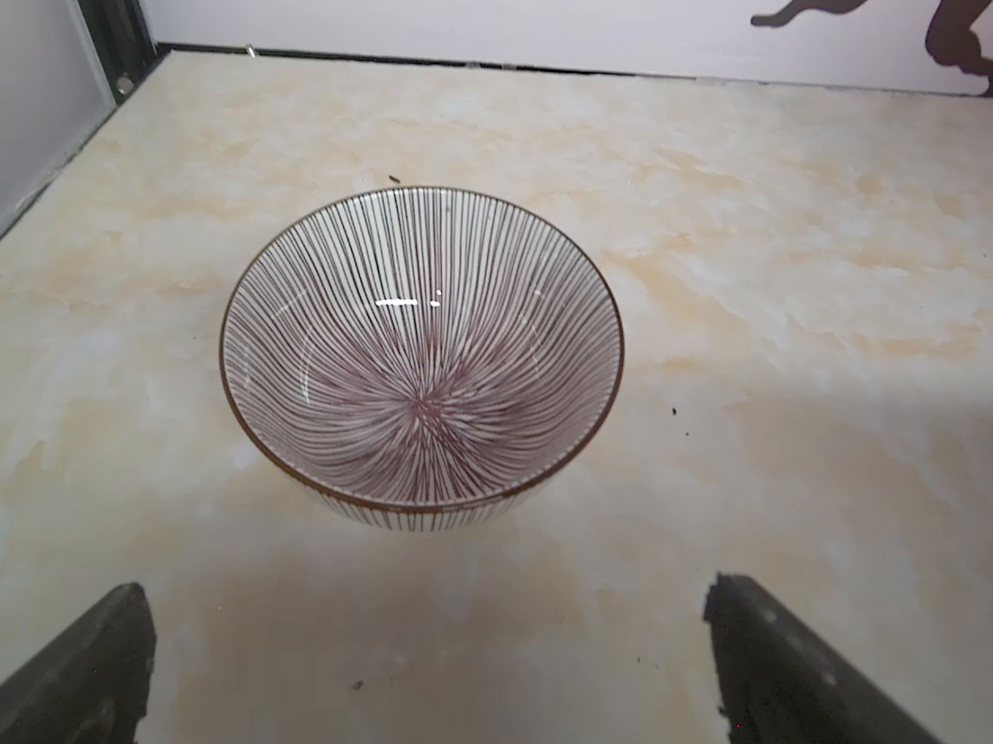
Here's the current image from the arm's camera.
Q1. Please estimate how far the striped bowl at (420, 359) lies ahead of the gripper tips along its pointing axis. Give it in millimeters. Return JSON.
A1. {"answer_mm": 112}

